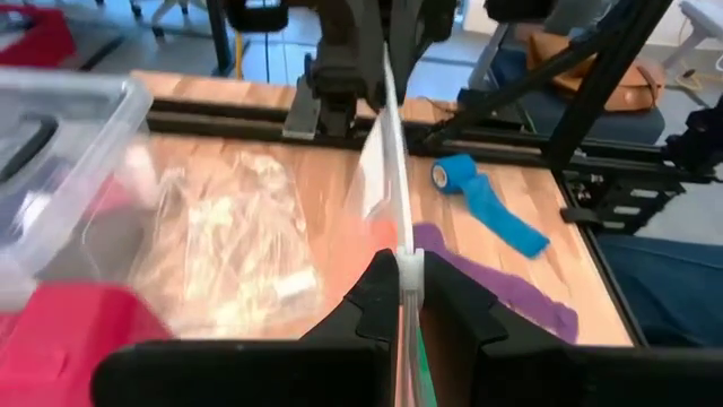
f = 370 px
Of the point at <428, 247> and the point at <598, 172>, the one with the larger depth is the point at <598, 172>.
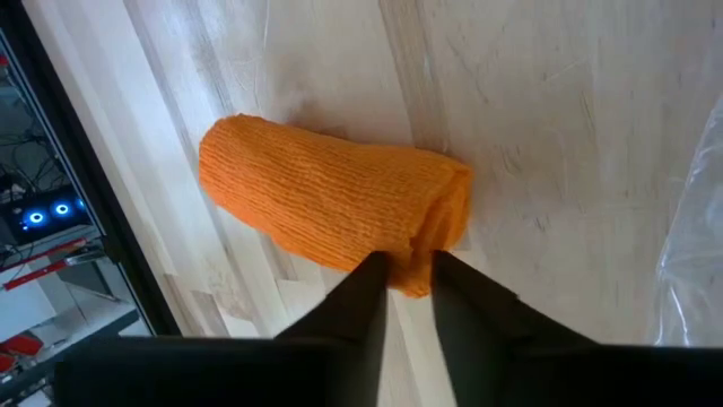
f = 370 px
Of the point at <18, 227> and the point at <456, 389>, the one with the larger depth is the point at <18, 227>.
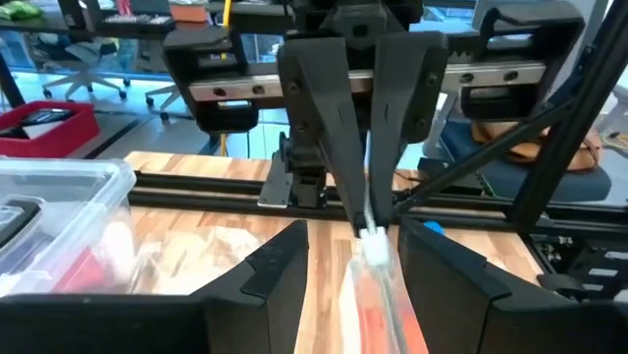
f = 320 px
Of the point at <352, 183> and the point at <501, 238>, the one with the larger depth is the point at <501, 238>.
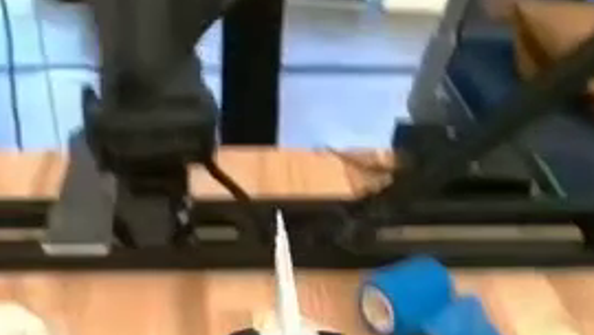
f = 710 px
Of the point at <339, 100> and the point at <478, 73>, the one with the larger depth is the point at <339, 100>.
